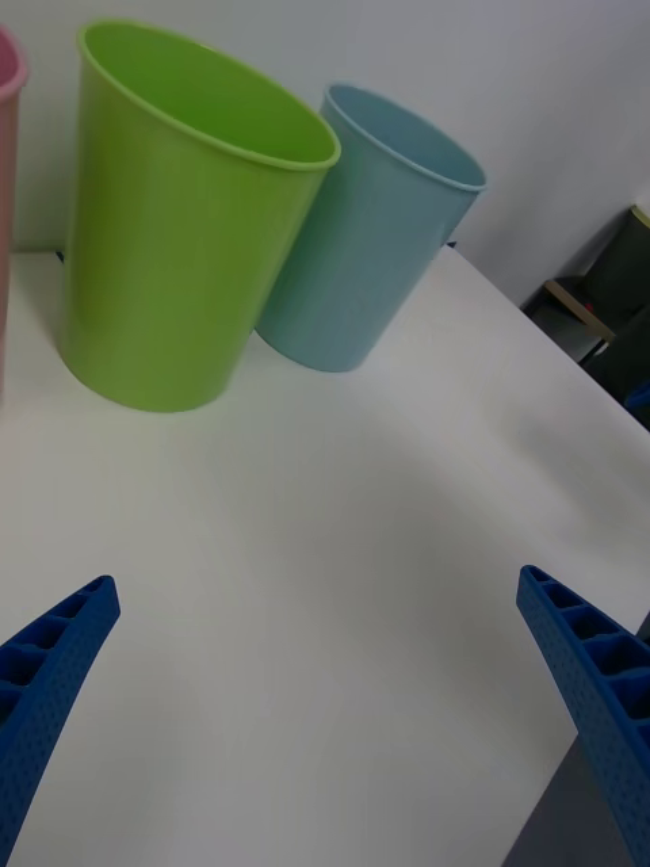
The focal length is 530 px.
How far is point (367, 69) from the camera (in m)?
0.59
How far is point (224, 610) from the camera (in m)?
0.36
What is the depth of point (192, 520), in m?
0.39
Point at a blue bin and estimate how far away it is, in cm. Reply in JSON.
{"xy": [366, 230], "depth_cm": 45.0}
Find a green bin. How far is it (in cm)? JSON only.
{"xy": [183, 222], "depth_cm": 31.5}
